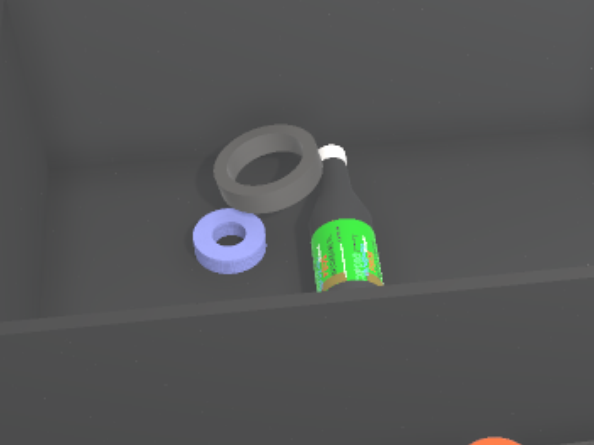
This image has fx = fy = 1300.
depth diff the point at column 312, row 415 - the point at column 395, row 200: -0.27 m.
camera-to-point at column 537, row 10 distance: 1.25 m.
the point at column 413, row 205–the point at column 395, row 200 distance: 0.02 m.
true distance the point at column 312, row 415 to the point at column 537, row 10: 0.47 m.
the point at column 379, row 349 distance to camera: 0.98 m.
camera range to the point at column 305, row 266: 1.25 m.
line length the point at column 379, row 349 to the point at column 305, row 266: 0.28 m.
